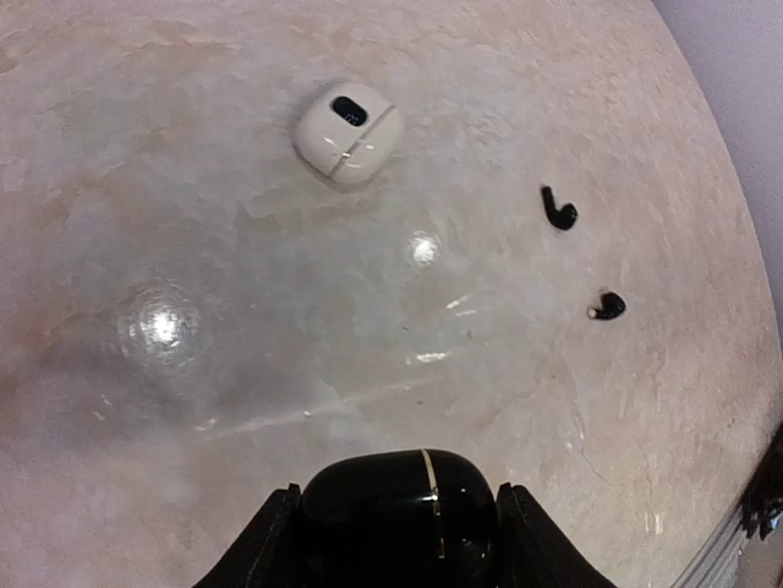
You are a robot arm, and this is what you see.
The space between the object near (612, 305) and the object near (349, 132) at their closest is 6.4 inches.
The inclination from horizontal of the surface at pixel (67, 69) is 0 degrees.
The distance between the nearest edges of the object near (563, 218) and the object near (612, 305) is 2.1 inches.
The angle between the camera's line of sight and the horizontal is 64 degrees.
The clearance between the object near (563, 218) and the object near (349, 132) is 4.3 inches.
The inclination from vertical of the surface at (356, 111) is 87 degrees.
